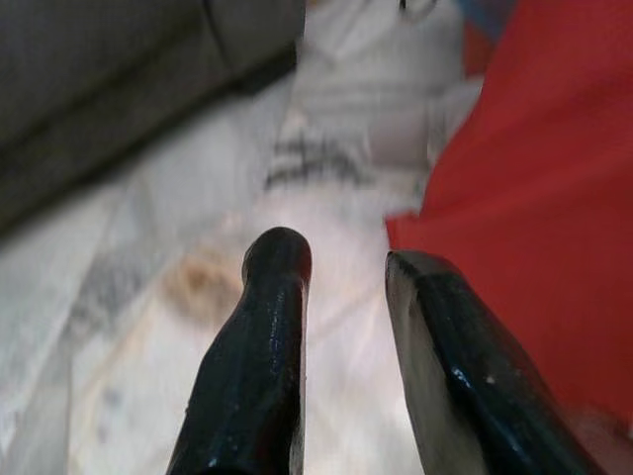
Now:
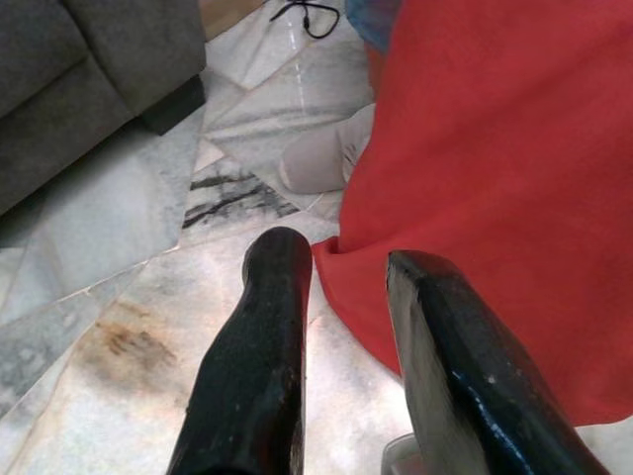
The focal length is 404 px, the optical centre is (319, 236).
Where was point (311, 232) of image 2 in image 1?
[386, 203]
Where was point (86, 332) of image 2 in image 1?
[170, 269]
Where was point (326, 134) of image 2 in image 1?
[413, 110]
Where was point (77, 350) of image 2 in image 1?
[162, 284]
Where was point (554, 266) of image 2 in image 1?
out of view
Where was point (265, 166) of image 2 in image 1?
[348, 136]
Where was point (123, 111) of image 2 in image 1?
[223, 71]
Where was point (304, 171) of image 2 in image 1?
[386, 144]
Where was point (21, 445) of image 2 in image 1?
[111, 357]
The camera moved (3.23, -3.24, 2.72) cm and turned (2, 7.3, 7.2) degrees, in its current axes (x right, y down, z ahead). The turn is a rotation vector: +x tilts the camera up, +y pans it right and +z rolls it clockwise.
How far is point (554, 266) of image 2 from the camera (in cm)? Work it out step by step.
In image 1: out of view, so can't triangulate
Depth: about 27.0 cm
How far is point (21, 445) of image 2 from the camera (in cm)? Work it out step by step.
In image 1: (111, 357)
Lens distortion: small
Corrected for the turn = (111, 357) rotated by (-2, -7.3, -7.2) degrees = (58, 413)
Shift in x = 58 - 21 = 37 px
Pixels from centre = 58 - 319 = -261 px
Depth = (focal length * move right - pixels from centre * move ahead) / shift = (404 * 3.23 - (-261) * 2.72) / 37 = (1304.92 - (-709.92)) / 37 = 2014.84 / 37 = 54.5 cm
